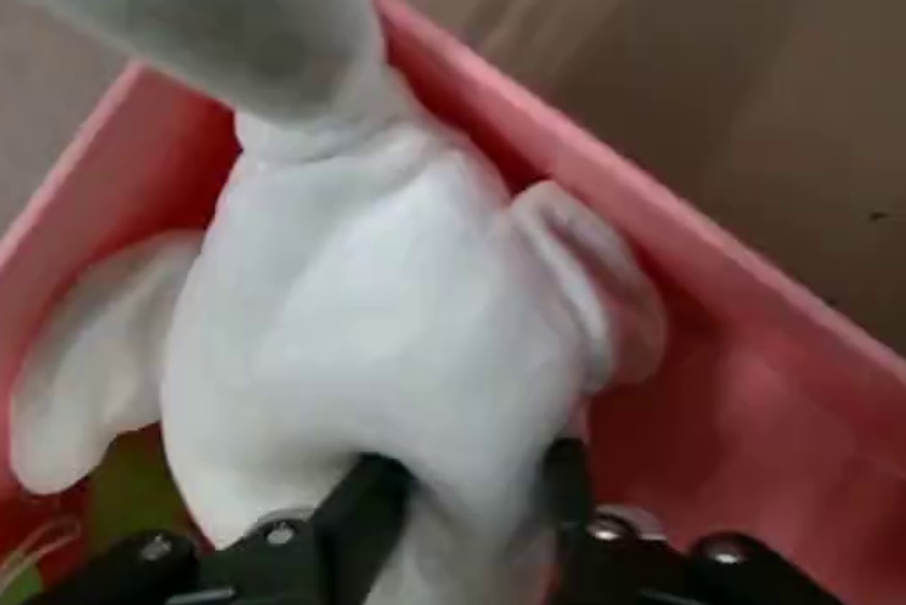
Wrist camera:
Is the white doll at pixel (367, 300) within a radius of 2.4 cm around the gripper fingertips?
no
